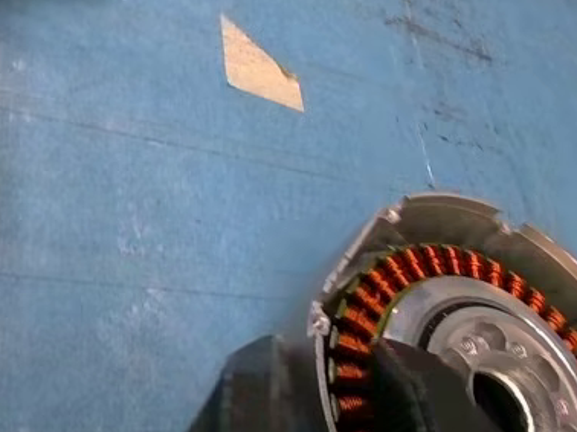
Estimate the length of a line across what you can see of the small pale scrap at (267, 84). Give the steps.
True size ≈ 2.8 cm
Edge pixels: (223, 46), (297, 110)
Size in pixels = √((297 - 223)² + (110 - 46)²) = 98 px
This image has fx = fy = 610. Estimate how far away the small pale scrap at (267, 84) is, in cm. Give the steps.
Distance from the camera = focal length × true size / size in pixels = 610 × 2.8 / 98 = 17.4 cm
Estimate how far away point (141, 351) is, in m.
0.121
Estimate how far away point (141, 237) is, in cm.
13.2
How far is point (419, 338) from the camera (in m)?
0.109
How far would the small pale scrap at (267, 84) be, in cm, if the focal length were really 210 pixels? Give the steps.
Distance from the camera = focal length × true size / size in pixels = 210 × 2.8 / 98 = 6.0 cm
